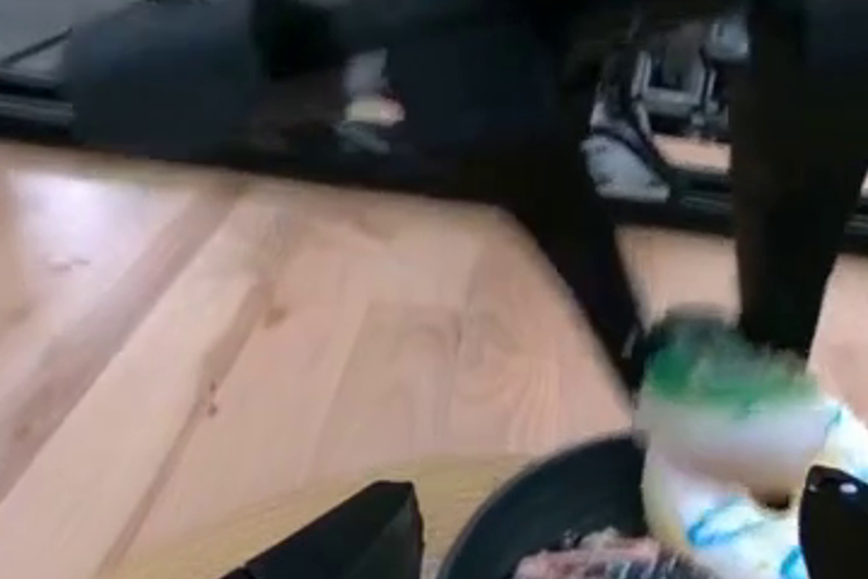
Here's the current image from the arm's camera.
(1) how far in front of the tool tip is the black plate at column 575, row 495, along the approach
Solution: 5.2 in
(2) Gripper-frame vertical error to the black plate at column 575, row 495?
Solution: 2.9 in down
